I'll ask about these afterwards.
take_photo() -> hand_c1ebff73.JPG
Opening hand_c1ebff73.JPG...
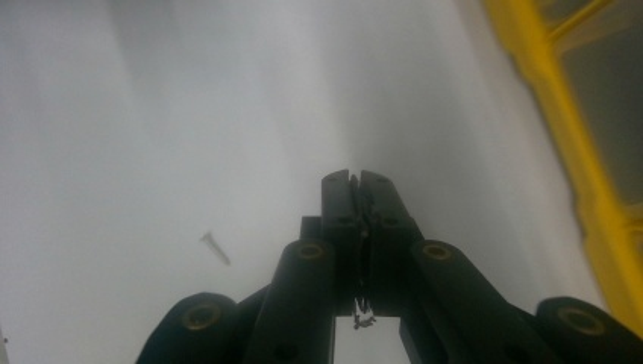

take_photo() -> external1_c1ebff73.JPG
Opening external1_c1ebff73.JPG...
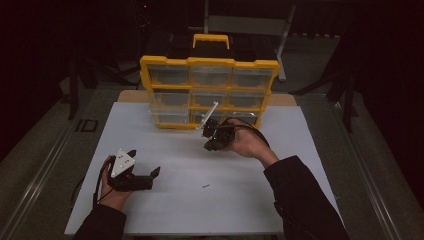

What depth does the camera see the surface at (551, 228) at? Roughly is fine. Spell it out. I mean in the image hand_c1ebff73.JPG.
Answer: Nine inches.
